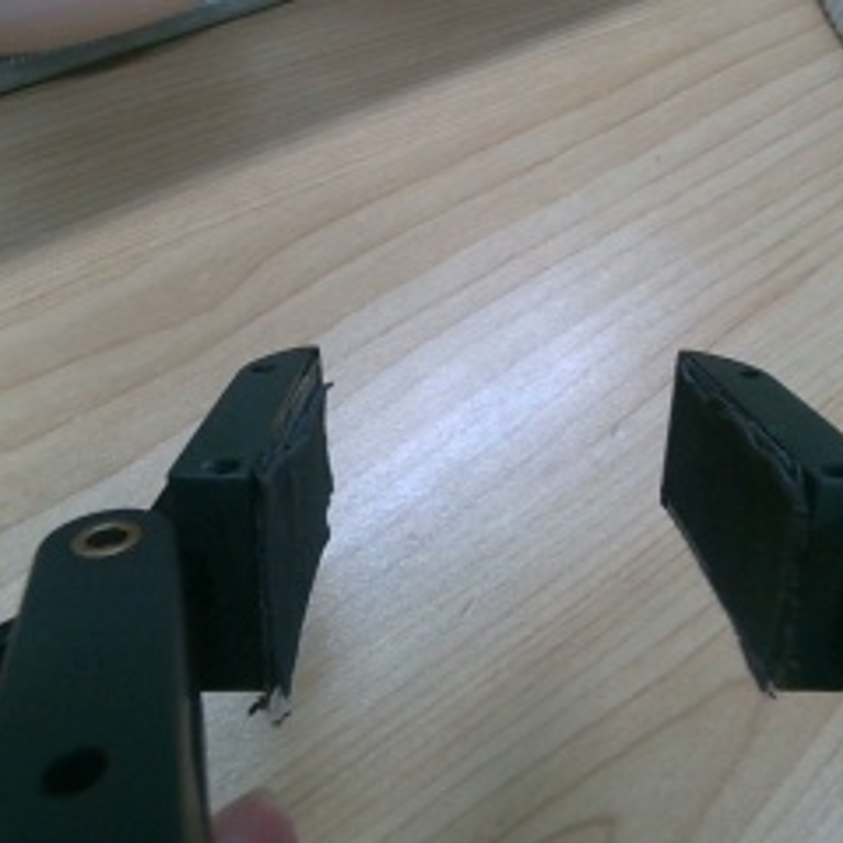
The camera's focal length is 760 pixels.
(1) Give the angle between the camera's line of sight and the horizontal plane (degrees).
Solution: About 62 deg.
